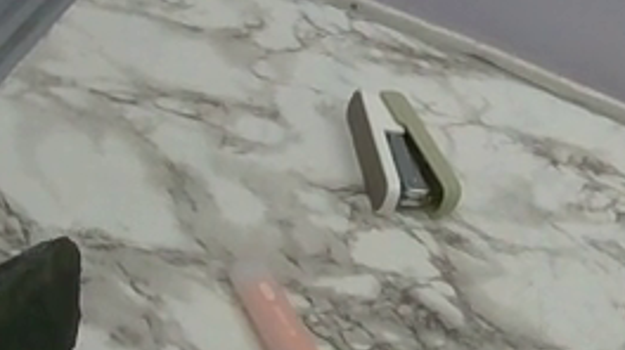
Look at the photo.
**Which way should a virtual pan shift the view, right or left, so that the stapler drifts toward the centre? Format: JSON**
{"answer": "right"}

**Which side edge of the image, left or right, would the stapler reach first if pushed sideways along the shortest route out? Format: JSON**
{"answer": "right"}

